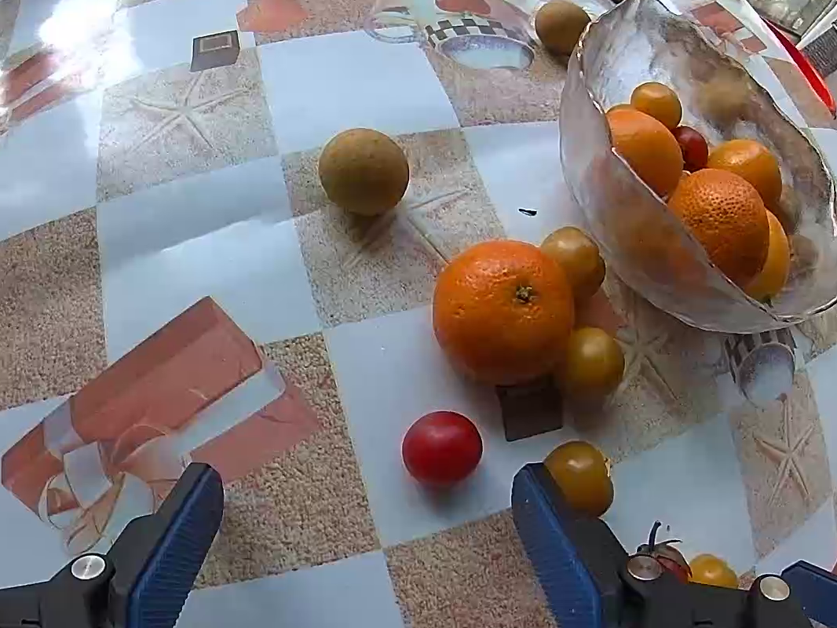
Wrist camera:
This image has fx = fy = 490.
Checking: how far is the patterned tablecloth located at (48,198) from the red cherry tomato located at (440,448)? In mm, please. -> approximately 158 mm
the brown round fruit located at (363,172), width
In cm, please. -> approximately 2.7 cm
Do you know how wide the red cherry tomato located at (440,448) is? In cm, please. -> approximately 2.1 cm
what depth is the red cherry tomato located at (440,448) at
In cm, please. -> approximately 11.6 cm
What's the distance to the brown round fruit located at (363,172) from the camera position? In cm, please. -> approximately 13.1 cm
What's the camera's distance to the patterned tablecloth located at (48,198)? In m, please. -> approximately 0.144 m
